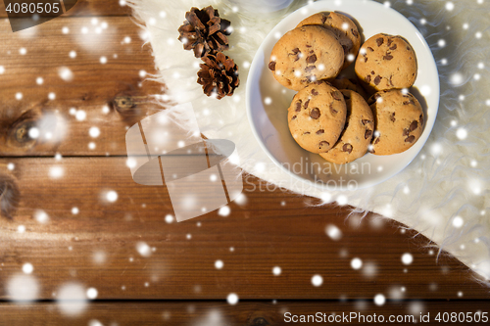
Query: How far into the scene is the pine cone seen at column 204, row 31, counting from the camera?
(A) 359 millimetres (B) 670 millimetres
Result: (A) 359 millimetres
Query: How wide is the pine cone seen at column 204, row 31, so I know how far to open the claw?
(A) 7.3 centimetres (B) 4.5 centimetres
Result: (B) 4.5 centimetres
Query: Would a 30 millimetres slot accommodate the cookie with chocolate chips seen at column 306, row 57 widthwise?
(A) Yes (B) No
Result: (B) No
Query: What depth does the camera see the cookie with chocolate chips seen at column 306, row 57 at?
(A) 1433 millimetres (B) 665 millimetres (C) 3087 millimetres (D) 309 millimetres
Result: (D) 309 millimetres
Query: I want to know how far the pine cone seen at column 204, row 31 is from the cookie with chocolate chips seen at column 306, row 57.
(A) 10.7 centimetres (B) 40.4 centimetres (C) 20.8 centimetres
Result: (A) 10.7 centimetres
